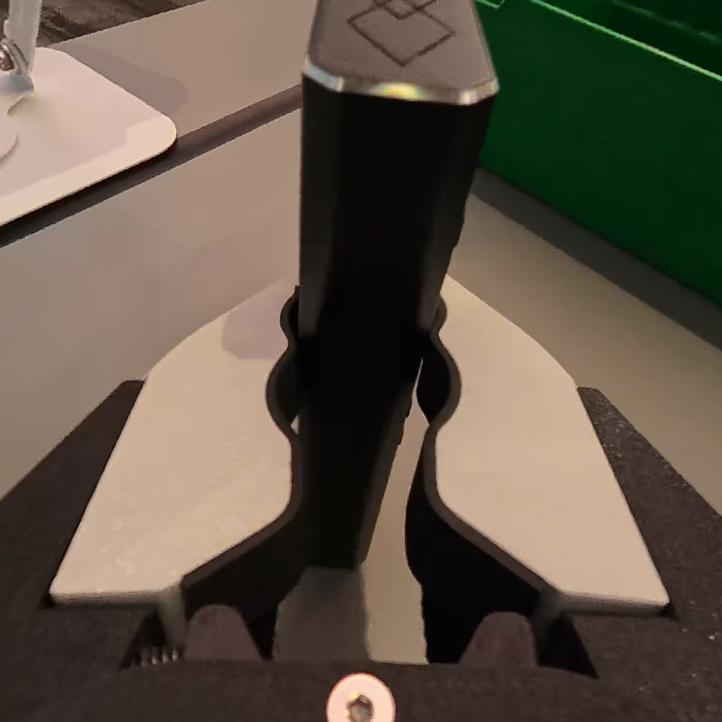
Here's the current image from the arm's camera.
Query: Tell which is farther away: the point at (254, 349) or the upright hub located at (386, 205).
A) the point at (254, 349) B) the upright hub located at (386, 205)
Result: A) the point at (254, 349)
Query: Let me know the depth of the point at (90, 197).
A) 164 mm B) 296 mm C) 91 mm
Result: B) 296 mm
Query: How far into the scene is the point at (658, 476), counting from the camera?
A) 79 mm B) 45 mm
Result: A) 79 mm
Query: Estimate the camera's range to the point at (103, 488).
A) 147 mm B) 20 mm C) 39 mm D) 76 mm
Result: D) 76 mm
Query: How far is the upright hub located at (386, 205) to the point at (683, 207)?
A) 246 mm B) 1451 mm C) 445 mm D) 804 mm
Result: A) 246 mm
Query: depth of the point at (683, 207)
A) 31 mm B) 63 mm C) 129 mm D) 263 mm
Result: D) 263 mm
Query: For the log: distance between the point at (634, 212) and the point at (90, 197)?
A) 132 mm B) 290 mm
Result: B) 290 mm
